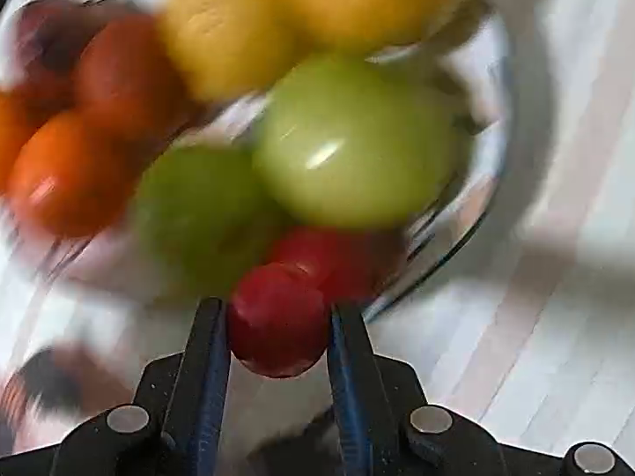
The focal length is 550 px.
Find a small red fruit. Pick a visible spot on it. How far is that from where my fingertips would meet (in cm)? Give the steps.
Where the fingertips would meet: pixel (280, 327), depth ≈ 12.9 cm
Small red fruit: pixel (277, 315), depth ≈ 11.0 cm
Ahead = object depth - fingertip depth = 11.0 - 12.9 = -1.9 cm
Right of the fingertips ≈ -0.1 cm
Down from the fingertips ≈ -0.8 cm
Distance = √(ahead² + right² + down²) = √((-1.9)² + (-0.1)² + (-0.8)²) = 2.1 cm
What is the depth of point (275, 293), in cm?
11.3
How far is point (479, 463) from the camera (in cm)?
6.2
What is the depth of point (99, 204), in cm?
24.5
